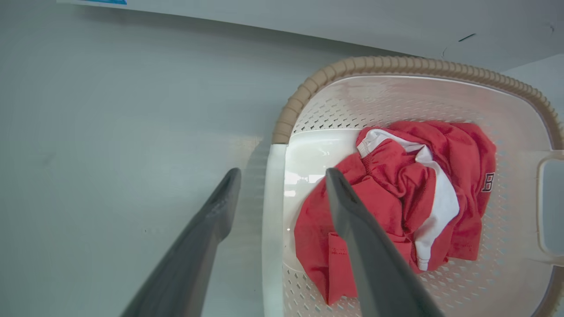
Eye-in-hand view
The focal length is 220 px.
1. Which of these two is further from the camera: the spot at pixel (404, 289), the spot at pixel (486, 169)? Use a full sentence.
Between the spot at pixel (404, 289) and the spot at pixel (486, 169), the more distant from the lens is the spot at pixel (486, 169).
2. Find the distance between the spot at pixel (186, 201) and the camera. Answer in centimeters. Roughly is fine. Use a full sentence.
The range from the camera to the spot at pixel (186, 201) is 23 cm.
3. Depth to the spot at pixel (42, 122), please. Answer in centimeters. Roughly is fine. Use a full sentence.
The spot at pixel (42, 122) has a depth from the camera of 20 cm.
4. What's the depth of the spot at pixel (44, 160) in this frame? Answer in centimeters. Roughly is fine. Use a full sentence.
The distance from the camera to the spot at pixel (44, 160) is 20 cm.
5. Is the spot at pixel (269, 13) nearer than 48 cm to the camera or not? (Y/N)
Y.
6. How far is the spot at pixel (64, 78) located from the spot at pixel (186, 201)? Answer in centimeters. Roughly is fine. Use a full sentence.
The distance from the spot at pixel (64, 78) to the spot at pixel (186, 201) is 18 cm.
